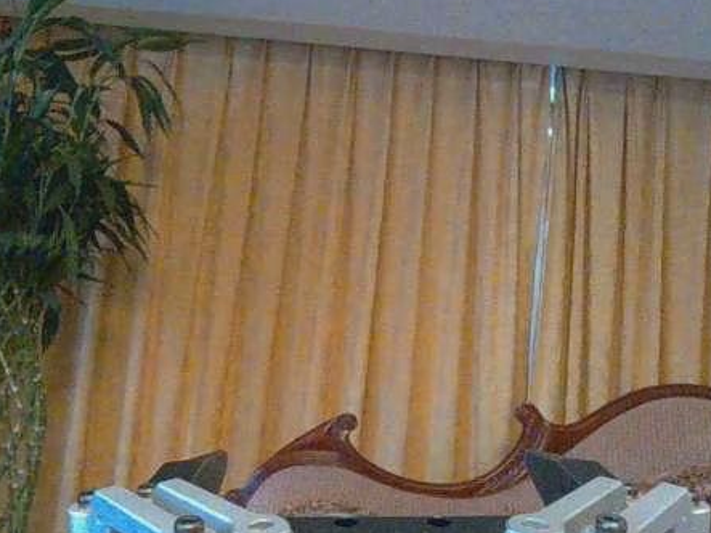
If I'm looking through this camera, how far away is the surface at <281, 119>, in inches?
102.0 in.
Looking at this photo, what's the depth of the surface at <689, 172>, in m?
Close to 2.621 m.
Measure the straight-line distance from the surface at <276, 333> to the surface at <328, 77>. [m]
Straight line: 1.057 m.
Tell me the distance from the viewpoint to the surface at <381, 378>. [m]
Looks like 2.420 m.
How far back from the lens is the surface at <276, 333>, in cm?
The depth is 244.5 cm.
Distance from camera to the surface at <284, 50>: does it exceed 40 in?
Yes
